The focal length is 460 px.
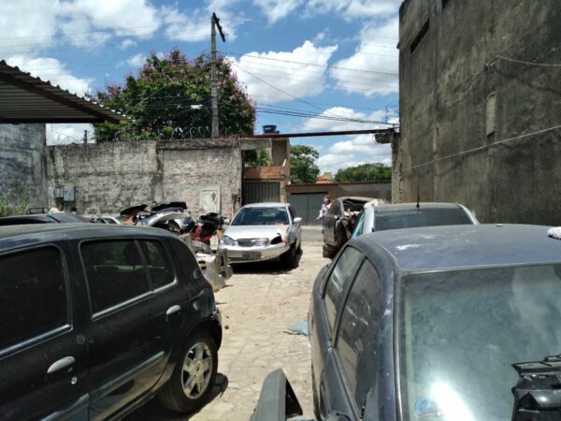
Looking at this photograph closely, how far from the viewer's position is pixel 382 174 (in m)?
78.1

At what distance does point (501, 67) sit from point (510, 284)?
862 cm

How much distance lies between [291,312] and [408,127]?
41.4ft

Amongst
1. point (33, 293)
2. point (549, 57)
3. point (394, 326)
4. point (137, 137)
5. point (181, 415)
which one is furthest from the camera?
point (137, 137)

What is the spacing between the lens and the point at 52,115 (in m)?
8.05

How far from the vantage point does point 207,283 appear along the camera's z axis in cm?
400

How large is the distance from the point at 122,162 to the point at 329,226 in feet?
33.1

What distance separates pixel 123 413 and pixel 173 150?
1663cm

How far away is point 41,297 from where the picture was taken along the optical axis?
2.35 m

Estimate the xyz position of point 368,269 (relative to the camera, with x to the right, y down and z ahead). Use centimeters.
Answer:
(48, 32, 246)

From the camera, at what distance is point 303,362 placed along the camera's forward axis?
4816 mm

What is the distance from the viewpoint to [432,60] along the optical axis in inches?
554

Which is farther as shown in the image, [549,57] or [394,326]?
[549,57]

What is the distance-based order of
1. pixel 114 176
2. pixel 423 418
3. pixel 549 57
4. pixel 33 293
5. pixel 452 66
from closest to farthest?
pixel 423 418 → pixel 33 293 → pixel 549 57 → pixel 452 66 → pixel 114 176

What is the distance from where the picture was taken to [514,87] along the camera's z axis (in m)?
8.69

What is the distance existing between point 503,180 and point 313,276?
435 cm

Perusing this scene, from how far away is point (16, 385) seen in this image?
6.70ft

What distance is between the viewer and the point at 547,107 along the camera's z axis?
7609 millimetres

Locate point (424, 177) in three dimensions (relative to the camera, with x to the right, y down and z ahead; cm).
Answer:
(487, -112, 1536)

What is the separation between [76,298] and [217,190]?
16.1m

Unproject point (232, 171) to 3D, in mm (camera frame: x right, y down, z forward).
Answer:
(-1947, -1569, 18422)

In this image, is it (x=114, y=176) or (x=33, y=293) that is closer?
(x=33, y=293)
